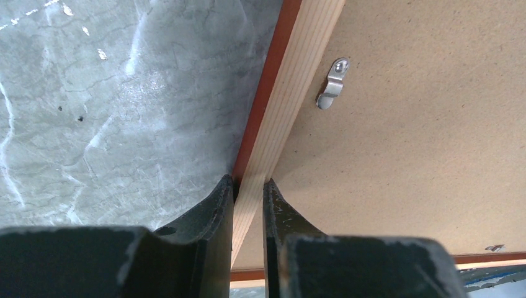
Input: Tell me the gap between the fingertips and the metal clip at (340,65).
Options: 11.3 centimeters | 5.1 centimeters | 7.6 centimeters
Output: 7.6 centimeters
